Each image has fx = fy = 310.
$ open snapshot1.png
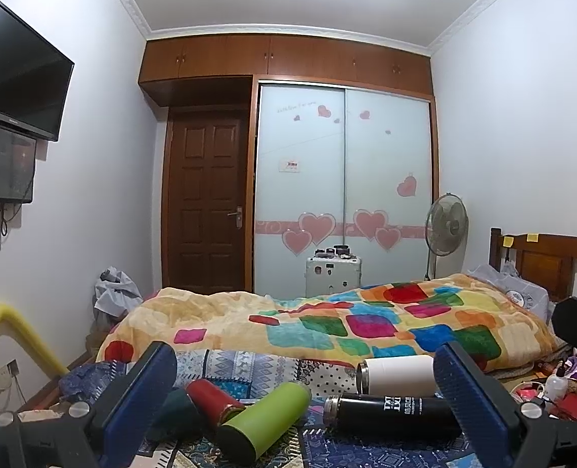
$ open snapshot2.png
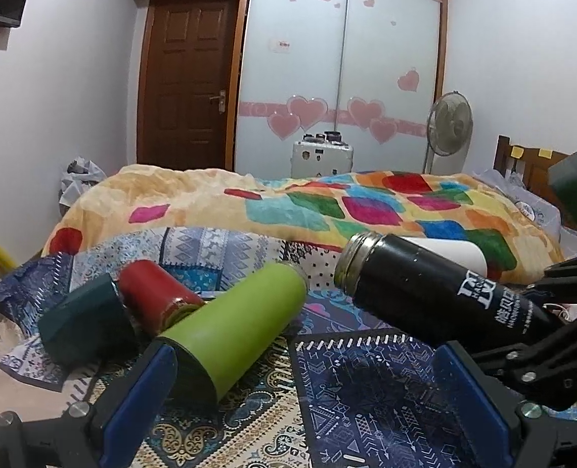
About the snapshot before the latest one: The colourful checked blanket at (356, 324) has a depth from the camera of 0.97 m.
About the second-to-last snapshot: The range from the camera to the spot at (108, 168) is 1.91 m.
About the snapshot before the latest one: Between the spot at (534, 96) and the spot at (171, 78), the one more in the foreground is the spot at (534, 96).
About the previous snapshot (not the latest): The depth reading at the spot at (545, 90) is 1.08 m.
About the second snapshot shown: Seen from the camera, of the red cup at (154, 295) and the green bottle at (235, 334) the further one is the red cup.
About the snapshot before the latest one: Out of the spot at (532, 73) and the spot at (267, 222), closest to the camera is the spot at (532, 73).
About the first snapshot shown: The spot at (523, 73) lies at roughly 1.23 m from the camera.
